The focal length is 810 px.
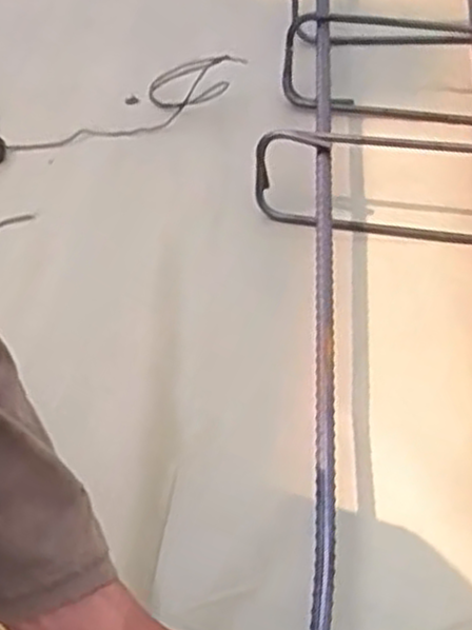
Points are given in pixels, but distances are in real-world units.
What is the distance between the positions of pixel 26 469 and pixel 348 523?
266 mm

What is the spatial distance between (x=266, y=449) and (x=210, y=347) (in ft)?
0.34

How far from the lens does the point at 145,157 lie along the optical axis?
74.0cm

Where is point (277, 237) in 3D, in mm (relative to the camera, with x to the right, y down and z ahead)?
(35, -65, 676)

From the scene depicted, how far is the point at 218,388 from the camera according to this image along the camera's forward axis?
59.1 centimetres

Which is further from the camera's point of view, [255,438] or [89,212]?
[89,212]

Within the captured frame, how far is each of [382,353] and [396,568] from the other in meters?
0.18

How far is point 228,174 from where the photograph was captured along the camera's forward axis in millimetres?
704

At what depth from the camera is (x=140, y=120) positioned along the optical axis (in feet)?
2.52

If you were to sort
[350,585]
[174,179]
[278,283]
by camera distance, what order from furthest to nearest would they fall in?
[174,179], [278,283], [350,585]

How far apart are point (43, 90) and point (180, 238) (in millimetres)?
243

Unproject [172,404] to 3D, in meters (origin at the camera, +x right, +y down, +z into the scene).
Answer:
(-0.046, 0.065, 0.589)

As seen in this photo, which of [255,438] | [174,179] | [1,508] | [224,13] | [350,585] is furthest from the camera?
[224,13]

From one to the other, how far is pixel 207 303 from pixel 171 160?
15.8 centimetres

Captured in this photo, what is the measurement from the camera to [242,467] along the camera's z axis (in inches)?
21.54

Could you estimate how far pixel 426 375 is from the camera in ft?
1.97

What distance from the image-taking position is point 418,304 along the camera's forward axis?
641 millimetres

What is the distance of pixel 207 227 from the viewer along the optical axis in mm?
692

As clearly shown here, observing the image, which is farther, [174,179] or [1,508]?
[174,179]

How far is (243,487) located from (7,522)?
23.4 cm

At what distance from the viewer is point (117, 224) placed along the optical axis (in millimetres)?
715

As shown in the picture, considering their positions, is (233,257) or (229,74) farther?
(229,74)

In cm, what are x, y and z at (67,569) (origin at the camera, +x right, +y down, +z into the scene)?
(-6.8, 10.4, 33.1)
